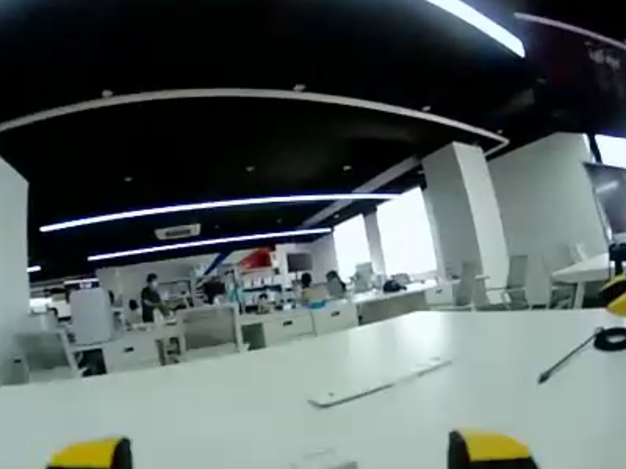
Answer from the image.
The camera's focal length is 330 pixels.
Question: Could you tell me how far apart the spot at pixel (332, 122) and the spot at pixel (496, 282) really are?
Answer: About 3.00 m

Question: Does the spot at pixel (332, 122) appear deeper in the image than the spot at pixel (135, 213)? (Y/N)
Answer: N

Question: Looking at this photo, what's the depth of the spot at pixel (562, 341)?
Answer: About 0.47 m

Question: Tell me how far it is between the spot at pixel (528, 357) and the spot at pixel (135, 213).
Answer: About 4.97 m

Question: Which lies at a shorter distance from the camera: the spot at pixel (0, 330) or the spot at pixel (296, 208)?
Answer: The spot at pixel (0, 330)

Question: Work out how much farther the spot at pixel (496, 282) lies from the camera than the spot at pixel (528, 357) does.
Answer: About 3.59 m

